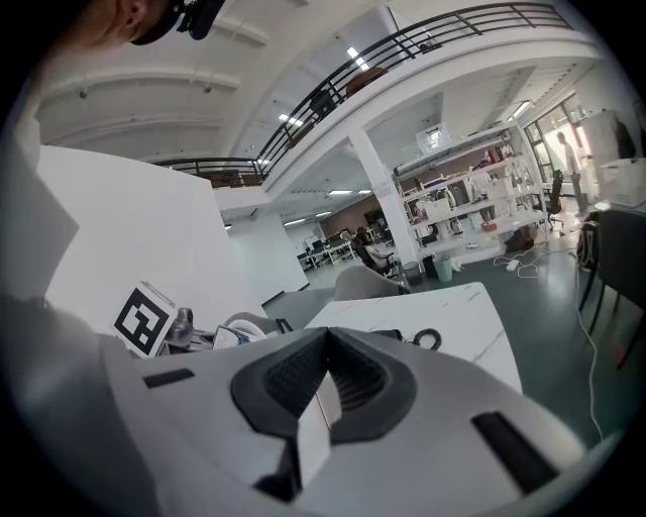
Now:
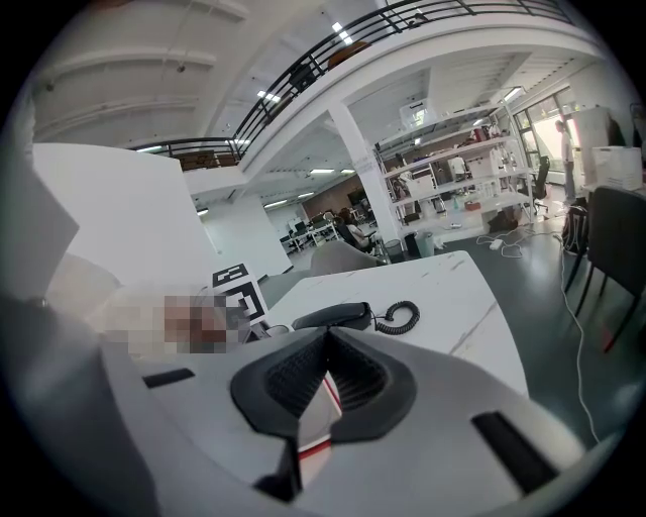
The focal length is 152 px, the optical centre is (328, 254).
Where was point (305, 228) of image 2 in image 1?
[322, 246]
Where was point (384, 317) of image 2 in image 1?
[412, 342]
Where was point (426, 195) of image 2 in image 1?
[443, 217]
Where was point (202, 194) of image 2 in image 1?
[227, 211]
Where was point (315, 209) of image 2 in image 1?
[332, 228]
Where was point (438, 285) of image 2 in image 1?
[457, 314]
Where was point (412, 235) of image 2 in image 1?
[430, 258]
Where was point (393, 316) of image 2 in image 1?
[419, 341]
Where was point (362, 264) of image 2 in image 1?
[384, 288]
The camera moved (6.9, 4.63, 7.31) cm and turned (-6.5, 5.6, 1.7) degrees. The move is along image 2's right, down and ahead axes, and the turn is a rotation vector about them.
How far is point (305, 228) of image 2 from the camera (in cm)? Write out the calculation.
Match in image 1: (322, 246)
Lens distortion: small
Corrected for the turn = (322, 246) rotated by (6.5, -5.6, -1.7) degrees = (306, 229)
Parallax in x = 306 - 305 = 1 px, too small to triangulate
Depth ≈ 548.4 cm
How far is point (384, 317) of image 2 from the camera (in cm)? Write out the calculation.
Match in image 1: (412, 342)
Lens distortion: too large to triangulate
Depth ≈ 31.6 cm
